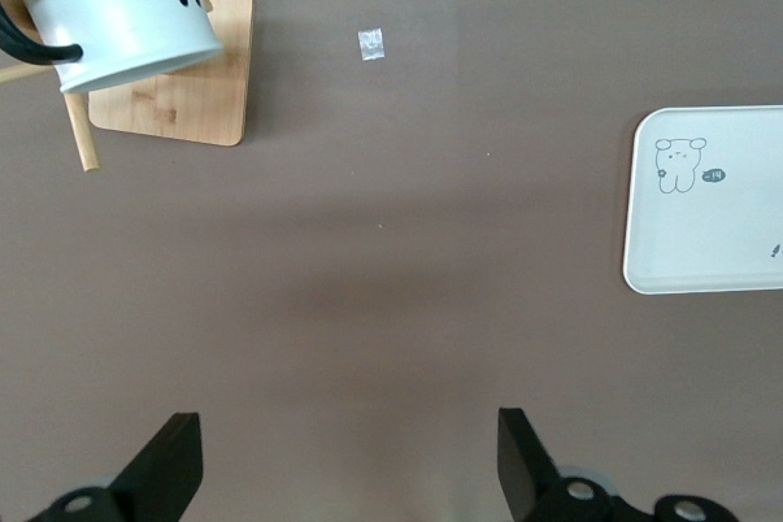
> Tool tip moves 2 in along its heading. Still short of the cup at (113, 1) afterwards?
yes
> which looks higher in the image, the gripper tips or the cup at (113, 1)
the cup at (113, 1)
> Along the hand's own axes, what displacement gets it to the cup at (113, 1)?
12.8 cm to the left, then 17.0 cm up, then 10.4 cm forward
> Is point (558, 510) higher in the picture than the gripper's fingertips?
no
